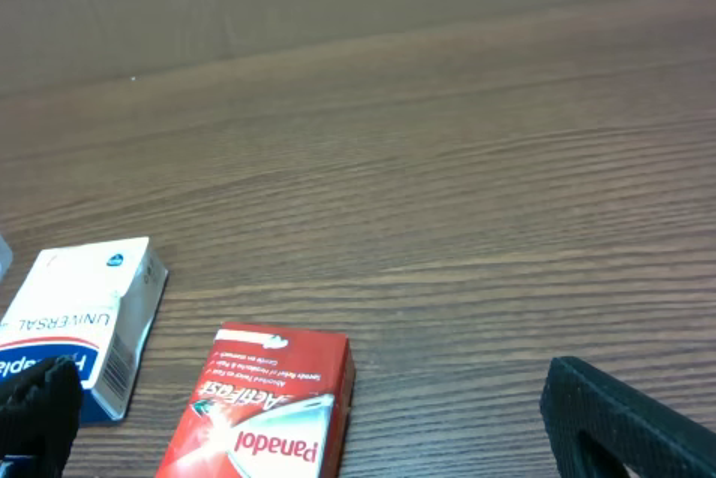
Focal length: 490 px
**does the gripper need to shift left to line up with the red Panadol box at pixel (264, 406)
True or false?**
True

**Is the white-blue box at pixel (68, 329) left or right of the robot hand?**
My answer: left.

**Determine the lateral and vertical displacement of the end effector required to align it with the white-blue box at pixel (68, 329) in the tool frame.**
Move the gripper 0.129 m left and 0.099 m down.

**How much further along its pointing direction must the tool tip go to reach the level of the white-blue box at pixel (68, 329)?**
Something like 0.138 m.

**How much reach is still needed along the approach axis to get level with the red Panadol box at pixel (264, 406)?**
Looks like 0.085 m.

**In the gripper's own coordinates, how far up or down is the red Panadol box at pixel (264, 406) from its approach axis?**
It's 0.097 m down in the gripper's frame.

